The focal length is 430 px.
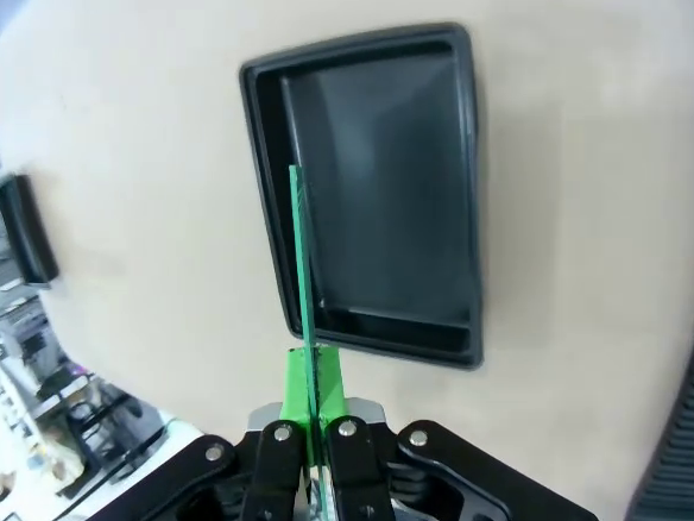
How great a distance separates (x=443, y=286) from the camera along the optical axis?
26.2 cm

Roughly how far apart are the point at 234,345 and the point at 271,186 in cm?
18.9

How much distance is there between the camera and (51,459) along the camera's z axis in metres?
1.976

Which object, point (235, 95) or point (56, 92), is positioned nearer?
point (235, 95)

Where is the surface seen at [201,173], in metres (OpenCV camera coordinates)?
(-0.116, -0.070, 0.327)

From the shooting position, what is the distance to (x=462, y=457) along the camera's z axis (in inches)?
3.62

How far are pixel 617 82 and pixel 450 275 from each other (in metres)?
0.148

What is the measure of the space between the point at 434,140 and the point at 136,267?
1.139ft

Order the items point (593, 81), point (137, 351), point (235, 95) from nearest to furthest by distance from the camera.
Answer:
point (593, 81)
point (235, 95)
point (137, 351)

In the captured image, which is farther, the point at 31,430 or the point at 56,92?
the point at 31,430

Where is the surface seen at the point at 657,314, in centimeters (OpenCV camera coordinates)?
(17.9, 3.0, 20.2)

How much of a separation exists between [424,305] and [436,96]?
0.129 m

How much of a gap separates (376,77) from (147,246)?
29.0 cm

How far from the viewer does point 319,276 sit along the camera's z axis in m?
0.305

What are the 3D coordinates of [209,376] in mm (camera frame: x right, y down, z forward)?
(-148, 125, 437)

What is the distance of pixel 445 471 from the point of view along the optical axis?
89 millimetres

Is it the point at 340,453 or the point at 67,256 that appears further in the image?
the point at 67,256

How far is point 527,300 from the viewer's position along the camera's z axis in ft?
0.790

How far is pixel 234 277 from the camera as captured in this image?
355mm

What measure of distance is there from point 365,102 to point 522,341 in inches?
6.85

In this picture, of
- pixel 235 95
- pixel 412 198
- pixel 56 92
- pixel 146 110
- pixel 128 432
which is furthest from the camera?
pixel 128 432

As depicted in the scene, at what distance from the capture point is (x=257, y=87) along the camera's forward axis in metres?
0.242

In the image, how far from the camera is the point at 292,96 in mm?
260
